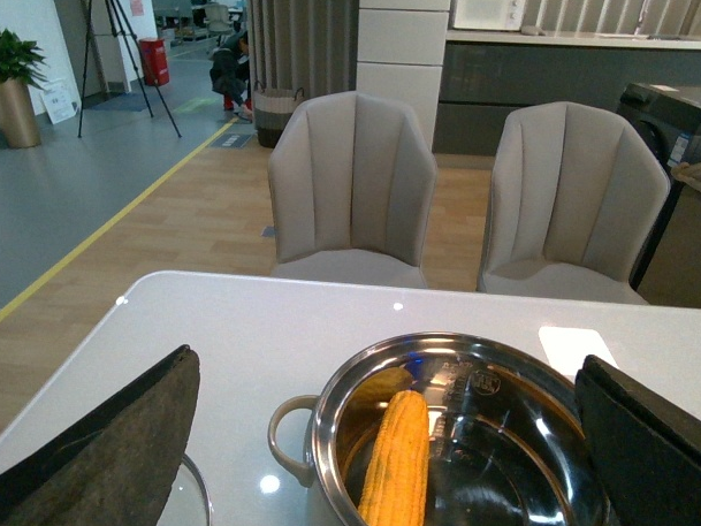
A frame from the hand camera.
depth check: the spot at pixel 382,164 vs the pot @ 321,424, which is farther
the spot at pixel 382,164
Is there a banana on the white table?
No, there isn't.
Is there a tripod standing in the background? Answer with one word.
Yes
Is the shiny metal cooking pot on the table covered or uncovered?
The metal cooking pot is uncovered.
